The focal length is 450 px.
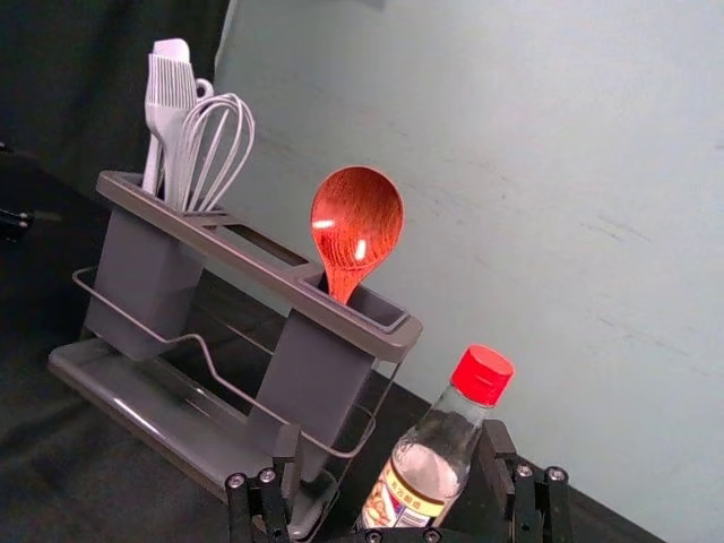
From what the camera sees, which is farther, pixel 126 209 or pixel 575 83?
pixel 575 83

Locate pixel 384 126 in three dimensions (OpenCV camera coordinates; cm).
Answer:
(4.1, -26.3, 79.9)

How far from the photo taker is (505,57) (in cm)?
71.3

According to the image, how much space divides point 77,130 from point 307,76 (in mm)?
428

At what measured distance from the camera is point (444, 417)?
24.9cm

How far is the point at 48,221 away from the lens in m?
0.555

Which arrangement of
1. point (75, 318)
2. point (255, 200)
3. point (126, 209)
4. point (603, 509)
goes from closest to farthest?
point (126, 209) → point (75, 318) → point (603, 509) → point (255, 200)

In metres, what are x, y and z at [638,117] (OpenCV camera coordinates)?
(0.418, -0.235, 0.665)

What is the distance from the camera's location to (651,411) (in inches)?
28.56

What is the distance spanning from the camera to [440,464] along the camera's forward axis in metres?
0.245

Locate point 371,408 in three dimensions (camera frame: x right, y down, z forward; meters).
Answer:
(0.011, 0.146, 0.476)

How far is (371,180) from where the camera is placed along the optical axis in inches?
11.23

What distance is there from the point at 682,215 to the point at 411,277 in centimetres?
43.5

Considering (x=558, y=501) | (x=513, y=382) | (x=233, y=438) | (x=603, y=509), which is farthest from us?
(x=513, y=382)

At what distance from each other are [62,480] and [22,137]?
713mm

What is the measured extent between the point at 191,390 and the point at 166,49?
0.262 metres

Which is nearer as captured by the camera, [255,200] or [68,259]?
[68,259]

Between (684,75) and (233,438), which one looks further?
(684,75)

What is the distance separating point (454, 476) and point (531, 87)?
0.655m

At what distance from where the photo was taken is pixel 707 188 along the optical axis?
65.0cm

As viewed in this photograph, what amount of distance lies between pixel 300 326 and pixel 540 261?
1.931 ft

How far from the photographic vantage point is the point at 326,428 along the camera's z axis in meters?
0.271

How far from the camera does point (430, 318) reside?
32.58 inches
